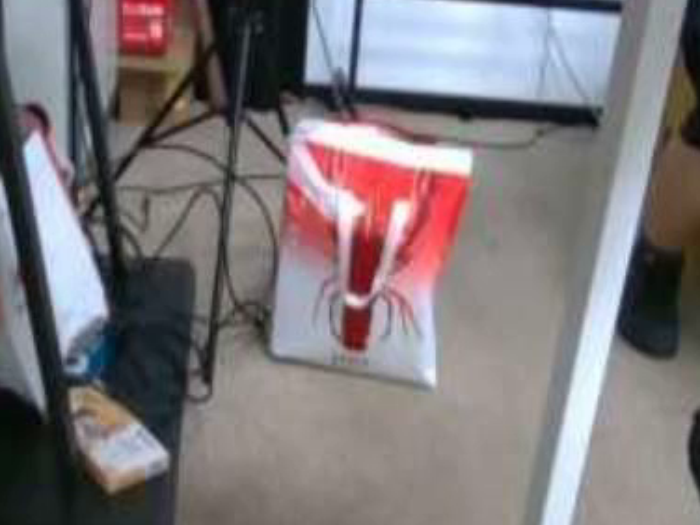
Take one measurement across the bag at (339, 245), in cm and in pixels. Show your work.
Actual span ≈ 27.2 cm
Edges: (281, 236), (443, 263)
Span in the image = √((443 − 281)² + (263 − 236)²) = 164 px
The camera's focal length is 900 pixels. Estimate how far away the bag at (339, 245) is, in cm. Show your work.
Depth = focal length × actual span / span in the image = 900 × 27.2 / 164 = 149.3 cm
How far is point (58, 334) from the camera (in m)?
1.175
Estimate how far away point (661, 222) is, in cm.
167.9
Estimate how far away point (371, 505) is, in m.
1.294
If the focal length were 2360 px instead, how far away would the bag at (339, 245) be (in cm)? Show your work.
Depth = focal length × actual span / span in the image = 2360 × 27.2 / 164 = 391.4 cm
